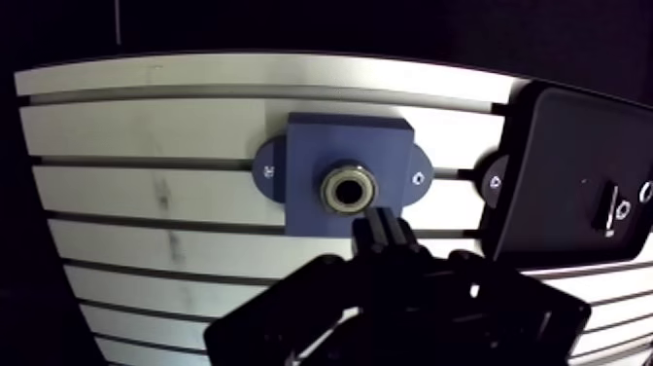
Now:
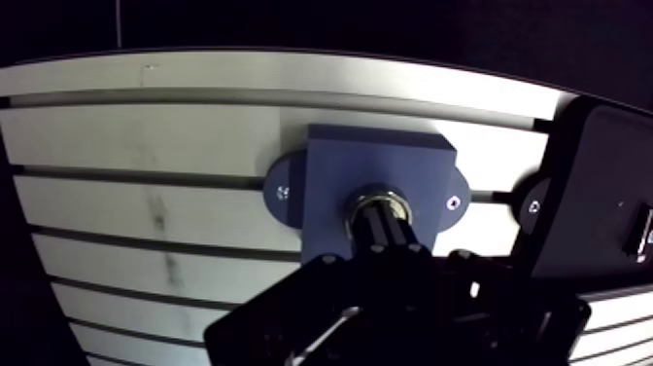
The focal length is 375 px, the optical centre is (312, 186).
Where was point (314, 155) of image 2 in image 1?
[293, 139]
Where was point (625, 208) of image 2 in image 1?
[589, 185]
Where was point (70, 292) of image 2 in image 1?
[81, 273]
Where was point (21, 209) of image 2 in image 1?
[39, 197]
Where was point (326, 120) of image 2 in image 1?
[303, 109]
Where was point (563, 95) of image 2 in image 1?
[516, 81]
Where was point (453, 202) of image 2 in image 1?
[418, 178]
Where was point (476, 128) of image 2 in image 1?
[435, 112]
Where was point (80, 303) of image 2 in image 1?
[90, 283]
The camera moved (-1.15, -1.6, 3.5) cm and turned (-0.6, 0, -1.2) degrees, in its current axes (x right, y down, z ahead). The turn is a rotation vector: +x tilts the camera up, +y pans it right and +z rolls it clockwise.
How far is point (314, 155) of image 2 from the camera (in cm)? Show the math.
Match in image 1: (293, 139)
Lens distortion: small
Corrected for the turn = (293, 139) rotated by (0.6, 0, 1.2) degrees = (294, 135)
Shift in x = 294 − 314 = -20 px
Pixels from centre = 294 − 312 = -18 px
Depth = (focal length × move right − pixels from centre × move ahead) / shift = (375 × (-1.15) − (-18) × 3.5) / (-20) = (-431.25 − (-63)) / (-20) = -368.25 / (-20) = 18.4 cm
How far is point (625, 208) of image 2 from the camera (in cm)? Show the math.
Match in image 1: (589, 185)
Lens distortion: too large to triangulate
Depth by eye ≈ 21.5 cm
